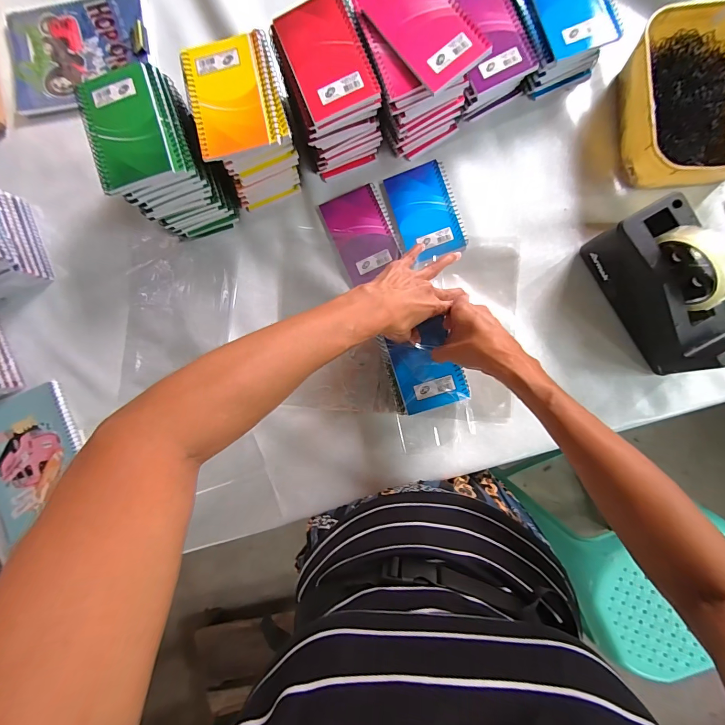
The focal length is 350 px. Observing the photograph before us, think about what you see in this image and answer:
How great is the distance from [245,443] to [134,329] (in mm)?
243

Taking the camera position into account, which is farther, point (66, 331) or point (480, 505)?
point (66, 331)

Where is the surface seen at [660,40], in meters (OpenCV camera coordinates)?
(0.380, -0.411, 0.442)

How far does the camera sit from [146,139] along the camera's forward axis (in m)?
0.394

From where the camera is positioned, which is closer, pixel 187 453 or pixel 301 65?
pixel 187 453

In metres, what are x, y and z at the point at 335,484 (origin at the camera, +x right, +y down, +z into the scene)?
(-0.040, 0.177, 0.503)

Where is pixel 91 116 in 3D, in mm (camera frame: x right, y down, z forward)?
(-312, -283, 398)

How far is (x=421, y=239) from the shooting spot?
19.37 inches

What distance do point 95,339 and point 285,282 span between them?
311 mm

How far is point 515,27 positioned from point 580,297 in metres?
0.347

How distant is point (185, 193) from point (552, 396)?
484 mm

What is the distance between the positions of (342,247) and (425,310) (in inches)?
7.62

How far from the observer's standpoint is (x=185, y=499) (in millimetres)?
202

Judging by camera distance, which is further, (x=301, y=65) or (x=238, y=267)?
(x=238, y=267)

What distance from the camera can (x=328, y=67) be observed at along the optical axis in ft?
1.284

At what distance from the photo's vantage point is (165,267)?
52.1 centimetres

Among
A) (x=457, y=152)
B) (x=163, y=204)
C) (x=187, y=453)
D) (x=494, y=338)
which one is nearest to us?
(x=187, y=453)

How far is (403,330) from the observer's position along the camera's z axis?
364 millimetres

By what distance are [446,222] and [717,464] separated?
1607 mm

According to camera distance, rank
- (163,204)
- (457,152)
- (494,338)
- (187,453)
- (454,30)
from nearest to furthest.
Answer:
1. (187,453)
2. (494,338)
3. (454,30)
4. (163,204)
5. (457,152)

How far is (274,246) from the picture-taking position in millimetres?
511

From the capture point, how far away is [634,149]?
1.459ft

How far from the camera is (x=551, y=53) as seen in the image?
43.1cm
